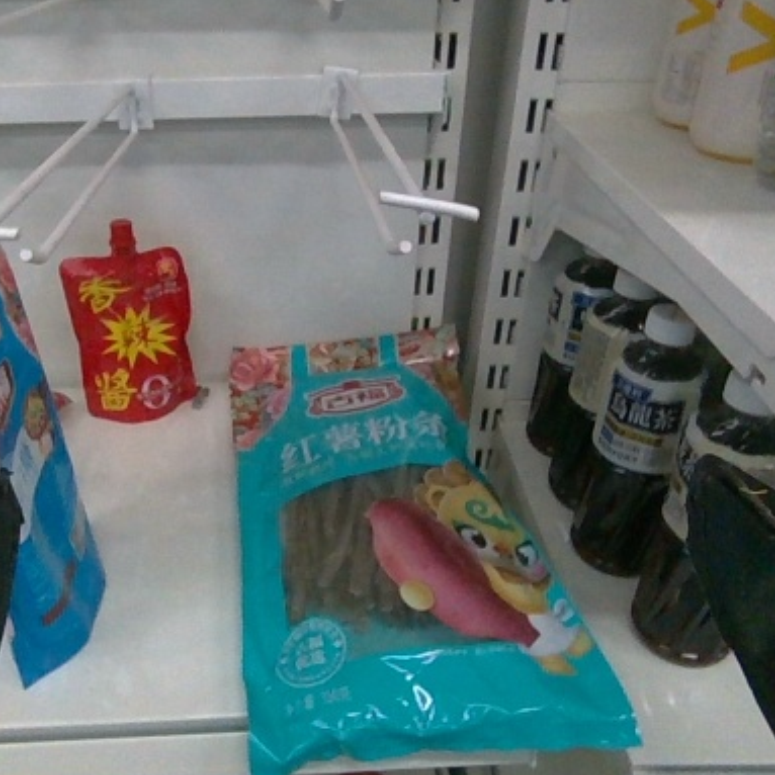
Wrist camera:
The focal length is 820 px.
Before grasping, in my camera's picture, do I need to go up or down to point straight at the snack bag seen at [411, 626]?
Down
Tell me whether the snack bag seen at [411, 626] is left or right of the end effector.
Right
For the next grasp on the white shelf lip seen at [745, 245], shift left or shift right?
Right
Along the gripper's pointing direction, how far is the fingertip plane from the snack bag seen at [411, 626]?
Roughly 23.3 cm
How much reach is still needed along the approach axis to get level with the white shelf lip seen at [745, 245]?
Roughly 30.3 cm
